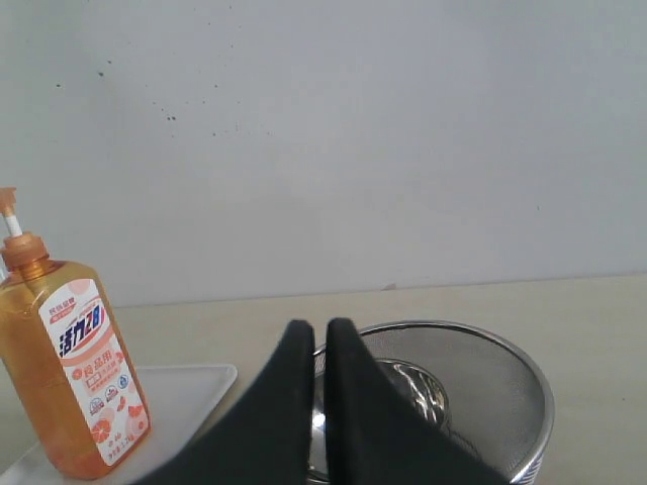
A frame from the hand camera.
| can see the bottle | Yes. |
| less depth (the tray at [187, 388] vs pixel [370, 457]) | Pixel [370, 457]. |
